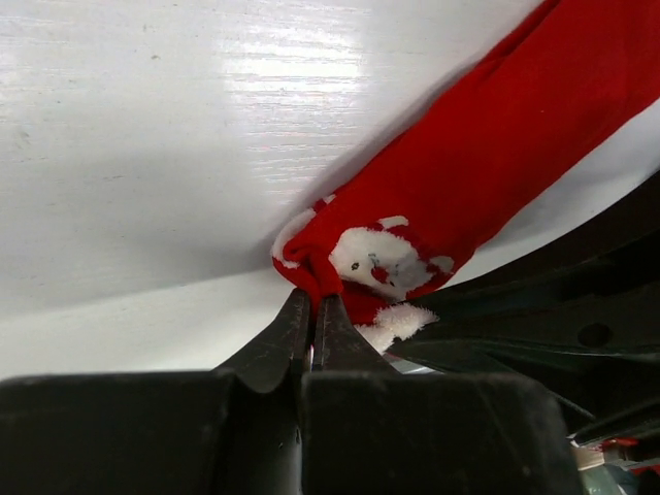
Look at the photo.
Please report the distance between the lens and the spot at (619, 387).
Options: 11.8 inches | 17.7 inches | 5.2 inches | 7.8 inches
5.2 inches
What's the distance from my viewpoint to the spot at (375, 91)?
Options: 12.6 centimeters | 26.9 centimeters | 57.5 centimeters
12.6 centimeters
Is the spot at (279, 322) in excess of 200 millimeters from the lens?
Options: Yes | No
No
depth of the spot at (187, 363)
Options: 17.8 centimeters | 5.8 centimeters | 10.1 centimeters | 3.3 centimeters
17.8 centimeters
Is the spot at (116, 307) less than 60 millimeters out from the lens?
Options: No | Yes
No
